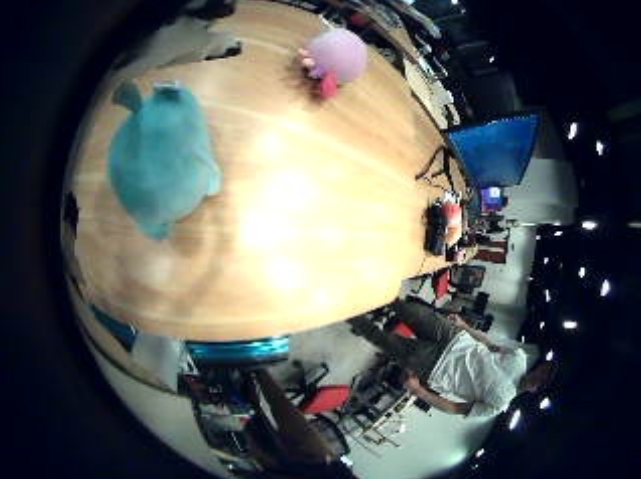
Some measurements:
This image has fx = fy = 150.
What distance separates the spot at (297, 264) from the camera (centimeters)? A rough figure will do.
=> Approx. 22 centimeters.
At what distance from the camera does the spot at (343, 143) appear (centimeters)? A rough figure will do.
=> Approx. 22 centimeters.
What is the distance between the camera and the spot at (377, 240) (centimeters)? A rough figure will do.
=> Approx. 30 centimeters.
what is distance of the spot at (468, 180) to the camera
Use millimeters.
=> Approx. 578 millimeters.
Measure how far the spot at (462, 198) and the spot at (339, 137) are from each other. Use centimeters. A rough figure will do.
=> Approx. 128 centimeters.
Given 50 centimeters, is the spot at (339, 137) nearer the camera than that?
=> Yep.
